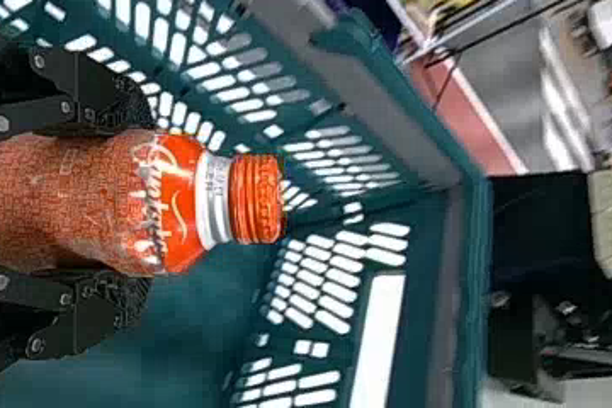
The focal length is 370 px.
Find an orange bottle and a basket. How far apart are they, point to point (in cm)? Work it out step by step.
Orange bottle: at (126, 201), depth ≈ 13.1 cm
Basket: at (250, 75), depth ≈ 25.4 cm
Offset across the image ≈ 9.3 cm
Depth offset = 25.4 - 13.1 = 12.3 cm
Distance = √(offset across the image² + depth offset²) = √(9.3² + 12.3²) = 15.4 cm
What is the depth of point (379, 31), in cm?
163.3
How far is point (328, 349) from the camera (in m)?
0.310
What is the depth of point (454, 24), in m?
2.040
